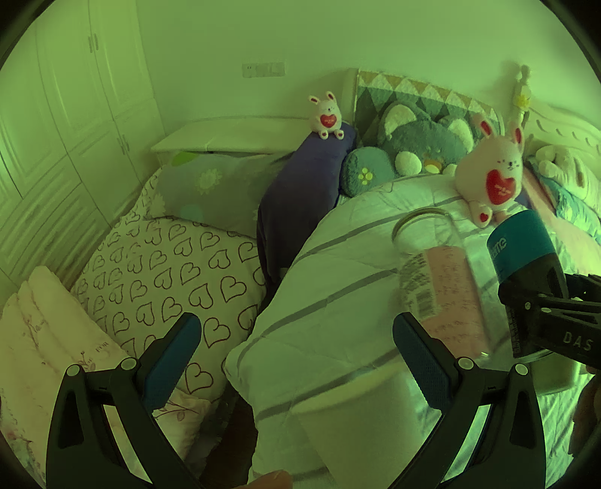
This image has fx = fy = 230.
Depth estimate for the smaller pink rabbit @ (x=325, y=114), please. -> 67.3 centimetres.
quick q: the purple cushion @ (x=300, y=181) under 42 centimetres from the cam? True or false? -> False.
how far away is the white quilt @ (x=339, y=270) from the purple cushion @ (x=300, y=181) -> 38.5 centimetres.
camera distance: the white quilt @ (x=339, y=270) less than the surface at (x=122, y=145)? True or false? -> True.
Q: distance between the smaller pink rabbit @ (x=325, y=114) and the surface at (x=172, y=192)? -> 70.7 centimetres.
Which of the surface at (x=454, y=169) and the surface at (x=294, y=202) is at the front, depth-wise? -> The surface at (x=294, y=202).
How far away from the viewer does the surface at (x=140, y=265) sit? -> 76.9 centimetres.
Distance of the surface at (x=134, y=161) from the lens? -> 129.3 centimetres.
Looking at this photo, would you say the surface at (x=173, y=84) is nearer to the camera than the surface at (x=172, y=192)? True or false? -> False.
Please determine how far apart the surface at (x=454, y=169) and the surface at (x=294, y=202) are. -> 58.3 centimetres.
